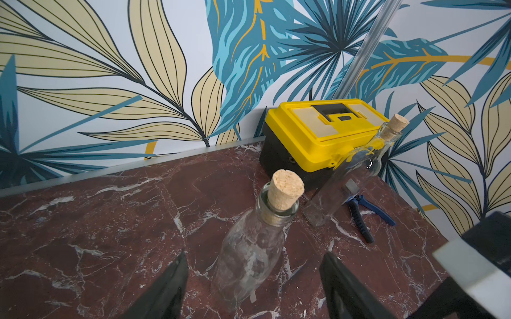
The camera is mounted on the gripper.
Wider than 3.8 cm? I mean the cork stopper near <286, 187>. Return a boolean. False
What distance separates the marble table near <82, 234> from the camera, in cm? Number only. 30.6
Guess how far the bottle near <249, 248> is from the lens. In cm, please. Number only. 16.1
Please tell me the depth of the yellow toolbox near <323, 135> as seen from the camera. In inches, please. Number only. 14.5
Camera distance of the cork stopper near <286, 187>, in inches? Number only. 4.6
